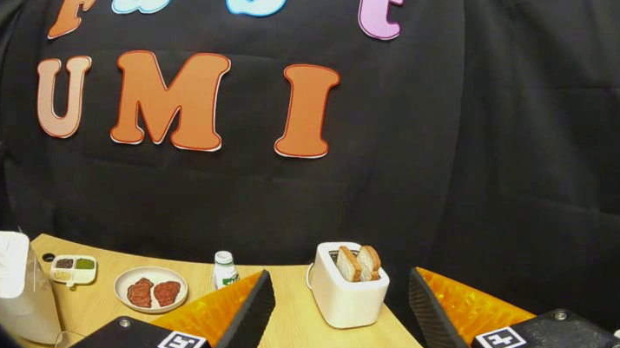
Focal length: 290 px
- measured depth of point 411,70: 80cm.
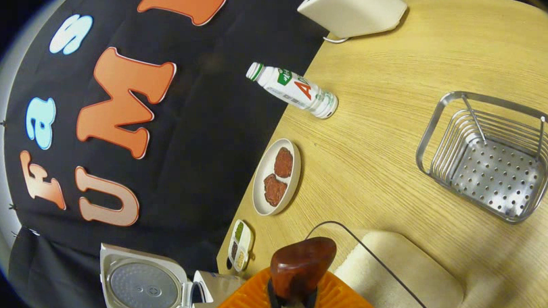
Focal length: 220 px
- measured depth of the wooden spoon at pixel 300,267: 9cm.
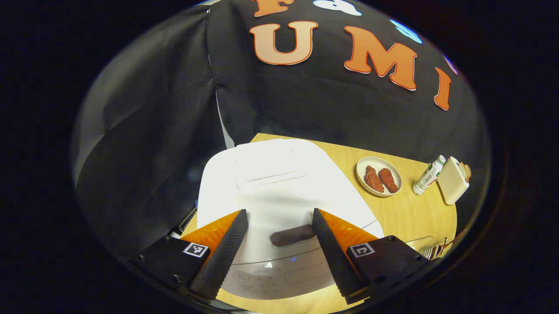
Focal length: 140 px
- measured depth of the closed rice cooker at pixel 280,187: 19cm.
